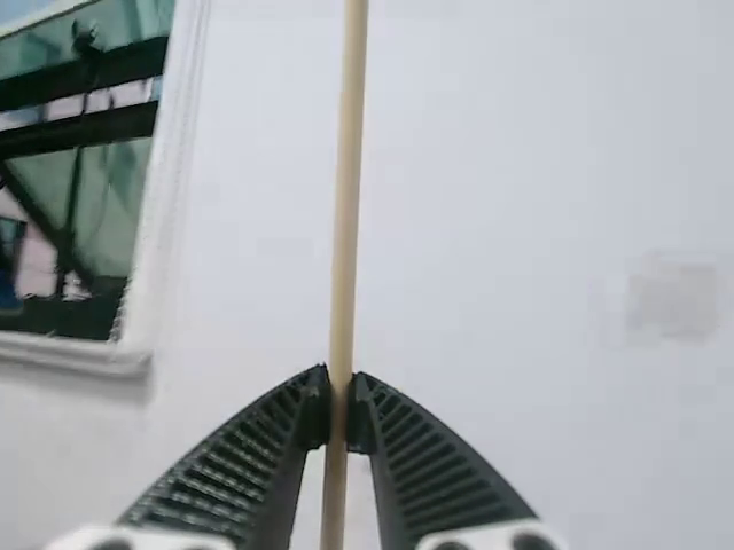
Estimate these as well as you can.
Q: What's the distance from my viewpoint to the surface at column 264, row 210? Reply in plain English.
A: The distance between the lens and the surface at column 264, row 210 is 22.3 inches.
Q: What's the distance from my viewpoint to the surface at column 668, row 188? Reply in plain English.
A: The distance between the lens and the surface at column 668, row 188 is 15.5 inches.
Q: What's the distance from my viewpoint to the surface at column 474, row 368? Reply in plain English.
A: The distance between the lens and the surface at column 474, row 368 is 17.3 inches.
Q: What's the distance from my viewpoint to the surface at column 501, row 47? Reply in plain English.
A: The distance between the lens and the surface at column 501, row 47 is 18.7 inches.
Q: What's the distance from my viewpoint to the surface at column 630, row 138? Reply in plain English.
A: The distance between the lens and the surface at column 630, row 138 is 16.4 inches.
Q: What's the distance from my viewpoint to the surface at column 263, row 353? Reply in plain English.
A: The distance between the lens and the surface at column 263, row 353 is 21.1 inches.
